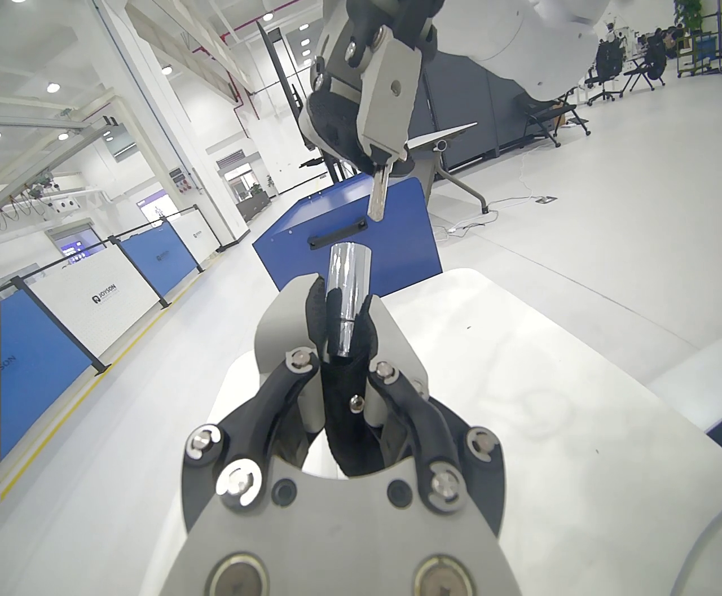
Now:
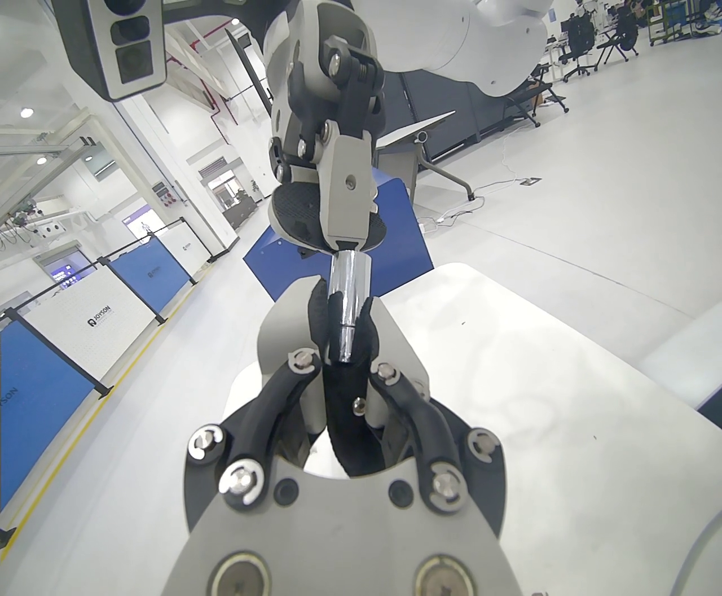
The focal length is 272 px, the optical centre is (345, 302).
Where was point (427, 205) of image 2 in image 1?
[440, 214]
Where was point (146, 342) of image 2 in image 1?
[148, 325]
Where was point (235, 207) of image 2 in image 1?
[249, 201]
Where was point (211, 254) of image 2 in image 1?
[220, 243]
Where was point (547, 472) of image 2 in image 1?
[546, 482]
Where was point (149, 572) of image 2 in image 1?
[127, 552]
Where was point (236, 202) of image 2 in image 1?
[250, 195]
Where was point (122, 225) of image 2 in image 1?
[135, 207]
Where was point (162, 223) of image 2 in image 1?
[175, 208]
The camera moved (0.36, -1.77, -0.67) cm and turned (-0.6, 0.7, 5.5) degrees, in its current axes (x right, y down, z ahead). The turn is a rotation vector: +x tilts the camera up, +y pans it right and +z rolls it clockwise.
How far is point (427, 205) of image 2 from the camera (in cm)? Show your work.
Match in image 1: (440, 214)
Lens distortion: small
Corrected for the turn = (440, 214) rotated by (0.6, -0.7, -5.5) degrees = (428, 203)
Parallax in y = 203 - 205 = -2 px, too small to triangulate
Depth by eye ≈ 281.7 cm
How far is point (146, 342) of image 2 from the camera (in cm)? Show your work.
Match in image 1: (148, 325)
Lens distortion: small
Corrected for the turn = (148, 325) rotated by (0.6, -0.7, -5.5) degrees = (146, 341)
Parallax in y = 341 - 342 = -1 px, too small to triangulate
Depth by eye ≈ 354.1 cm
